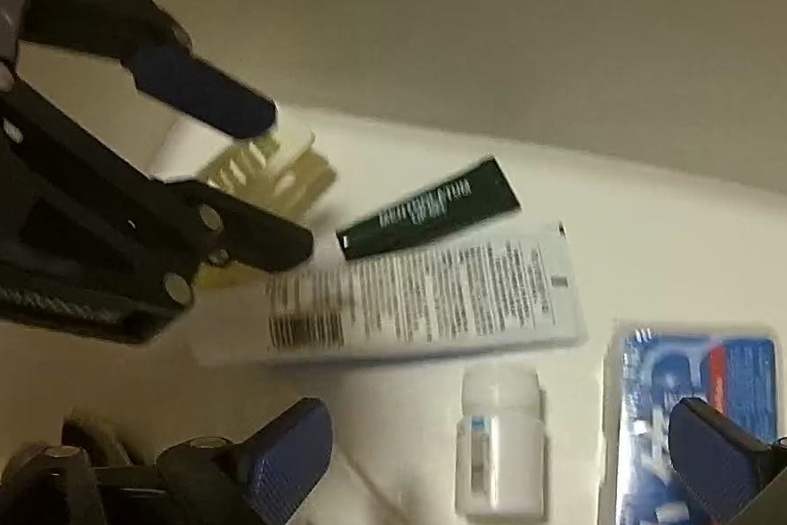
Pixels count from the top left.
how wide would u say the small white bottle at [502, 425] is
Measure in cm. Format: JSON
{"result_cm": 2.6}
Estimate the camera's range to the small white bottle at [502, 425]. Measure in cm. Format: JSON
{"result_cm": 18.8}
